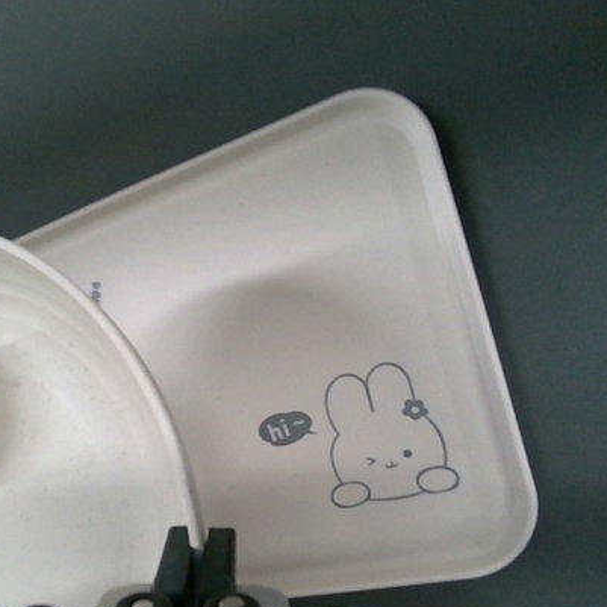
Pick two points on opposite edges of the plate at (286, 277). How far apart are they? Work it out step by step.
Actual size ≈ 22.4 cm
Opposite edges: (211, 153), (402, 583)
Apparent size = √((402 - 211)² + (583 - 153)²) = 471 px
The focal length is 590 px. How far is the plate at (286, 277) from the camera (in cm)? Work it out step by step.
Distance from the camera = focal length · actual size / apparent size = 590 · 22.4 / 471 = 28.1 cm
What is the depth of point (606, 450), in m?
0.24
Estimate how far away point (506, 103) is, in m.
0.25
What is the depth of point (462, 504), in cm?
25.8
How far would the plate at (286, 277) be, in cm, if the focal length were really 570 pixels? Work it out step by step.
Distance from the camera = focal length · actual size / apparent size = 570 · 22.4 / 471 = 27.1 cm
